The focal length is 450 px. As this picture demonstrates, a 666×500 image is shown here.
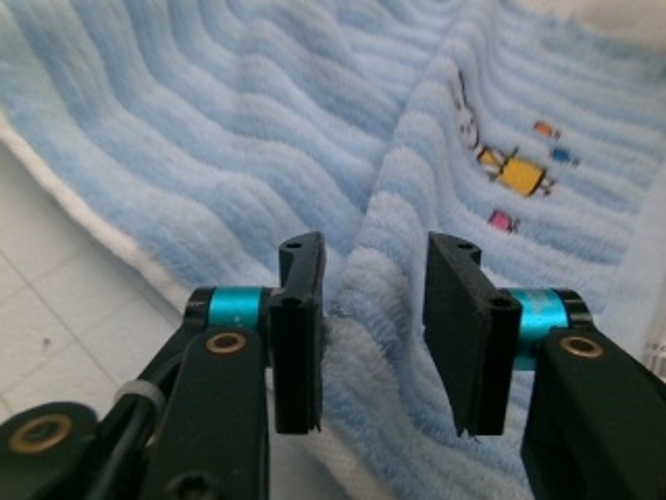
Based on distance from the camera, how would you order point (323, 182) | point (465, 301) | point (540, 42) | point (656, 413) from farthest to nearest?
point (540, 42), point (323, 182), point (465, 301), point (656, 413)

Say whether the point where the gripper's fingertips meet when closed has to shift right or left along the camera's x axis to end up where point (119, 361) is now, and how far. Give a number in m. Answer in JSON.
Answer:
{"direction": "left", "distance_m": 0.063}

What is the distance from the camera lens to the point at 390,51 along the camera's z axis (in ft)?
0.677

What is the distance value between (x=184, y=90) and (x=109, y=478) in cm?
15.8

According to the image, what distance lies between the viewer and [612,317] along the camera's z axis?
13.8 centimetres

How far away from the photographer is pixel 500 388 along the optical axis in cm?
7.5

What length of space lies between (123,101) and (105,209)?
0.069 meters

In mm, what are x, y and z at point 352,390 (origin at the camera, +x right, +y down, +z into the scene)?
(4, 29, 94)

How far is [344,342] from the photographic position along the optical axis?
98mm

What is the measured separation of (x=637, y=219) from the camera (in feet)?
0.542

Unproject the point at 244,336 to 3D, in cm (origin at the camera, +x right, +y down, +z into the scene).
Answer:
(-1.4, 1.4, 7.1)

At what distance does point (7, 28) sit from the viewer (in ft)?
0.453

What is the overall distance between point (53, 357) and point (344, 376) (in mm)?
75

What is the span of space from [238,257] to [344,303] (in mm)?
33

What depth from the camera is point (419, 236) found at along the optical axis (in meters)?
0.127

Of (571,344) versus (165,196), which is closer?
(571,344)

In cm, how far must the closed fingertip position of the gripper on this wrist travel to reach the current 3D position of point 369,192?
4.8

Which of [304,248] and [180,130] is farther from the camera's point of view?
[180,130]

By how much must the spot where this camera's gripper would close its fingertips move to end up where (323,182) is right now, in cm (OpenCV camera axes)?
(-1.2, -3.0, 3.8)

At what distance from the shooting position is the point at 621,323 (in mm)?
137

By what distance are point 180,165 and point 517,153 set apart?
12.8 centimetres

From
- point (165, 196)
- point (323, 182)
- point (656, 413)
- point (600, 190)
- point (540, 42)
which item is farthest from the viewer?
point (540, 42)

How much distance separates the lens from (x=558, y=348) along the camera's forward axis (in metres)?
0.069

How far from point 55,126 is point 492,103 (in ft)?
0.552

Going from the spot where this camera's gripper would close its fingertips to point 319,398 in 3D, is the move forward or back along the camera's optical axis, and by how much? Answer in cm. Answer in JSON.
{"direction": "back", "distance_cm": 3.2}

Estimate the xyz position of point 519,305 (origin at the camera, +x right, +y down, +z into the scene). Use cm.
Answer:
(3.1, 0.9, 7.4)

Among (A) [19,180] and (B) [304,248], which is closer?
(B) [304,248]
